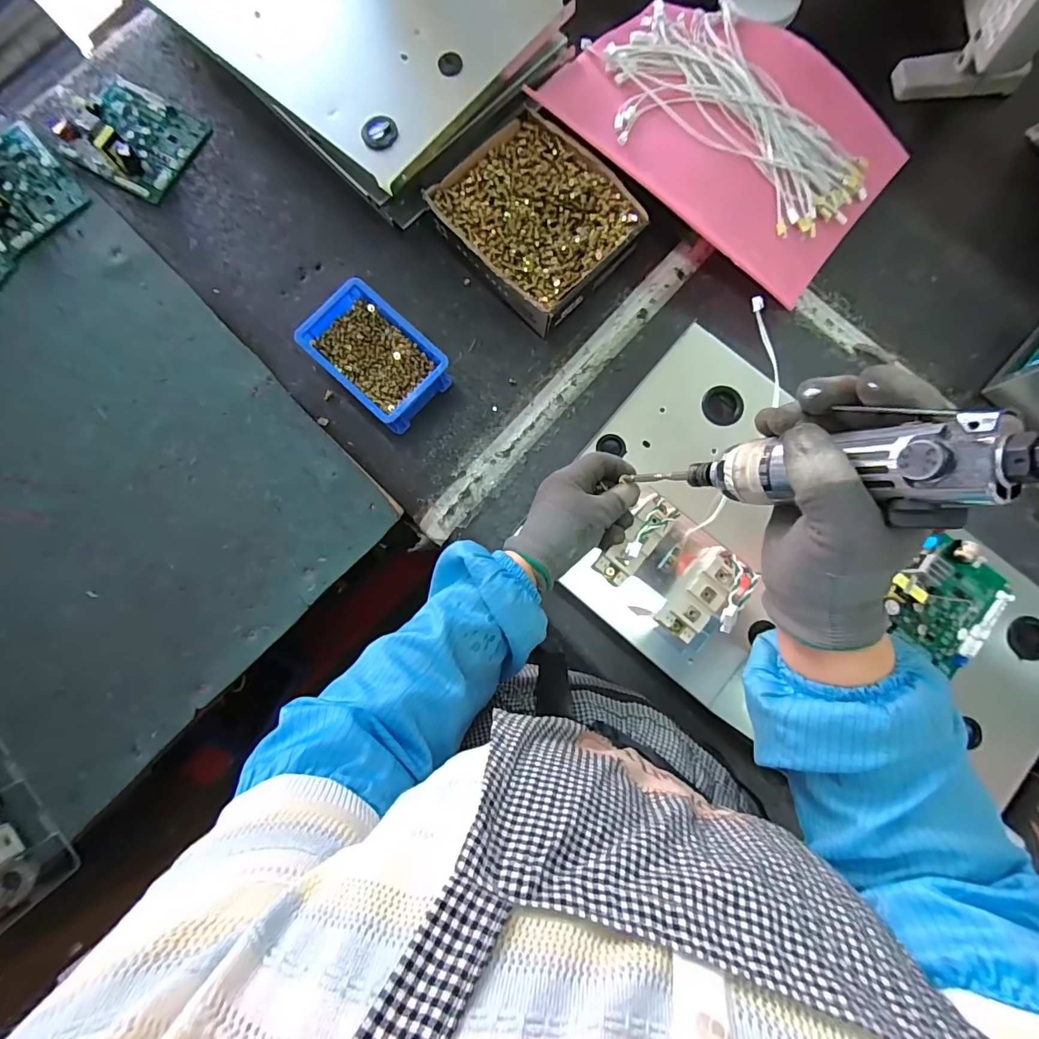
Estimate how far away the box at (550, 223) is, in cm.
55.4
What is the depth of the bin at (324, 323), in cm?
53.8
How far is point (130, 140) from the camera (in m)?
0.579
